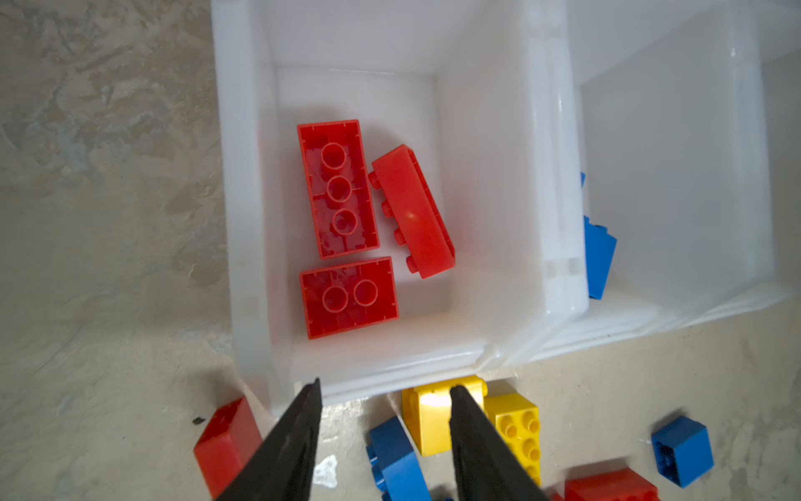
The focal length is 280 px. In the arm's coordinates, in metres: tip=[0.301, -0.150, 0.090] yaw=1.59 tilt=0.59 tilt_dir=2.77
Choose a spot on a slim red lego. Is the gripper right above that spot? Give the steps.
Slim red lego: pixel (332, 150)
Where the gripper would land: (366, 369)
Error right in the picture ≈ -0.016 m
Error up in the picture ≈ 0.099 m
Picture right, in the arm's axes = (cos(yaw), sin(yaw)) = (cos(1.59), sin(1.59)) = (-0.019, 1.000)
Picture up, in the arm's axes = (-sin(yaw), cos(yaw)) = (-1.000, -0.019)
Move = error right × picture right + error up × picture up = -0.016 × (-0.019, 1.000) + 0.099 × (-1.000, -0.019) = (-0.099, -0.018) m
Target = tip + move = (0.301, -0.150) + (-0.099, -0.018) = (0.202, -0.168) m
Length of the move = √((-0.099)² + (-0.018)²) = 0.101 m
Lined up (within 0.02 m)? 0.101 ≥ 0.02, so no
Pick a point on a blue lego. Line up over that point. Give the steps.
Blue lego: pixel (682, 447)
Where the gripper would land: (366, 369)
Error right in the picture ≈ 0.250 m
Error up in the picture ≈ -0.086 m
Picture right, in the arm's axes = (cos(yaw), sin(yaw)) = (cos(1.59), sin(1.59)) = (-0.019, 1.000)
Picture up, in the arm's axes = (-sin(yaw), cos(yaw)) = (-1.000, -0.019)
Move = error right × picture right + error up × picture up = 0.250 × (-0.019, 1.000) + (-0.086) × (-1.000, -0.019) = (0.081, 0.252) m
Target = tip + move = (0.301, -0.150) + (0.081, 0.252) = (0.382, 0.102) m
Length of the move = √(0.081² + 0.252²) = 0.265 m
Lined up before moving (within 0.02 m)? 0.265 ≥ 0.02, so no
